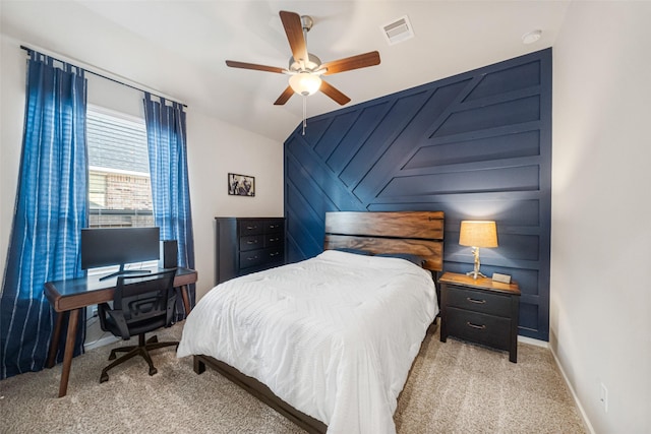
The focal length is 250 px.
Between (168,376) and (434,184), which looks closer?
(168,376)

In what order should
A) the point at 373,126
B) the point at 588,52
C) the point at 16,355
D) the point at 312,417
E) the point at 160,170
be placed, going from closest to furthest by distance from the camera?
the point at 312,417, the point at 588,52, the point at 16,355, the point at 160,170, the point at 373,126

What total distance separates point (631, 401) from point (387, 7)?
9.68 ft

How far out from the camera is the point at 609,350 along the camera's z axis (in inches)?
52.7

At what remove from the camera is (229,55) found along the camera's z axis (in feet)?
8.86

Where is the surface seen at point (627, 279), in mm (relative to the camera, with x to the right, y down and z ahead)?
(1462, 301, 1192)

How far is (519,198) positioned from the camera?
268 centimetres

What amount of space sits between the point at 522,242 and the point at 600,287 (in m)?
1.31

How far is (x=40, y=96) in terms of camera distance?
7.09 feet

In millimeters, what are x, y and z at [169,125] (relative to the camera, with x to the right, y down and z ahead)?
(-1967, -1154, 3100)

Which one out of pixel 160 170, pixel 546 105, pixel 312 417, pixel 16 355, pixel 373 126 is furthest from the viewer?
pixel 373 126

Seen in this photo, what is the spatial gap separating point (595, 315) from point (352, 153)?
3107 millimetres

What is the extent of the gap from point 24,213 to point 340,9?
323 centimetres

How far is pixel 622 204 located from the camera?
49.1 inches

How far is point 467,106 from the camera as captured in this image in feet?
9.78

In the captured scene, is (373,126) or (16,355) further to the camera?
(373,126)

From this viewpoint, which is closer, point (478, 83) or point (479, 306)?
point (479, 306)

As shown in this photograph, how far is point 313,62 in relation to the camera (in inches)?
83.1

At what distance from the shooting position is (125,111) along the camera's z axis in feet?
9.13

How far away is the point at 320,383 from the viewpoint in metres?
1.33

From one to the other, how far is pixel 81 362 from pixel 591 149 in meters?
4.49

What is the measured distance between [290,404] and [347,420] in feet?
1.33

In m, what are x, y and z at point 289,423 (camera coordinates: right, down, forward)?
(-0.24, 1.37, 1.63)
